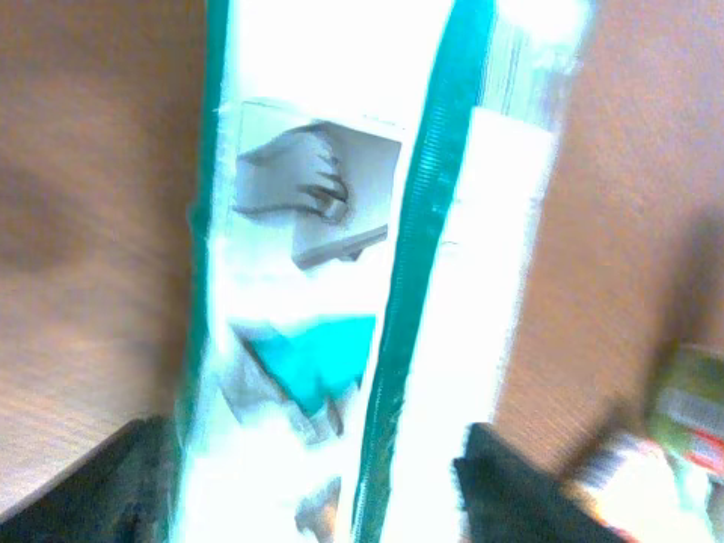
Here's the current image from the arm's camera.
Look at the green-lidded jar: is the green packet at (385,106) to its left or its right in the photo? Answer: Left.
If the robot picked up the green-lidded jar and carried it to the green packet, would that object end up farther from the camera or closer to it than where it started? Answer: Closer.
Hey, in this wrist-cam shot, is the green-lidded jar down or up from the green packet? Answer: Down.
